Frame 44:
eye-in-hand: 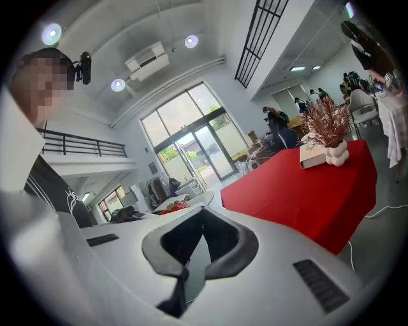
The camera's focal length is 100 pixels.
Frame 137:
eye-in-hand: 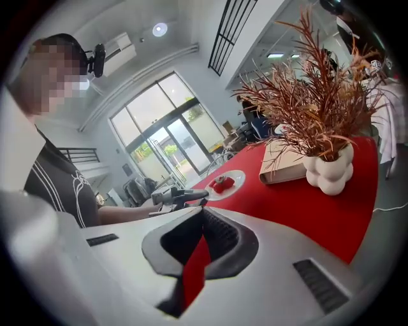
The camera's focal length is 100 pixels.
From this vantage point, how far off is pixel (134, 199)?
2.7 m

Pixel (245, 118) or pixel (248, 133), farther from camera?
pixel (245, 118)

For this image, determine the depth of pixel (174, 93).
3.3 m

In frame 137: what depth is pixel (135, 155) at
3.3 m

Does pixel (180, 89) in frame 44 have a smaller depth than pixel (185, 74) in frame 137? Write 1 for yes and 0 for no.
0

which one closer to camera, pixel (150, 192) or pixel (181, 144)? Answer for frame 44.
pixel (150, 192)

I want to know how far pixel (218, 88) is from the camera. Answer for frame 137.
3.3 m

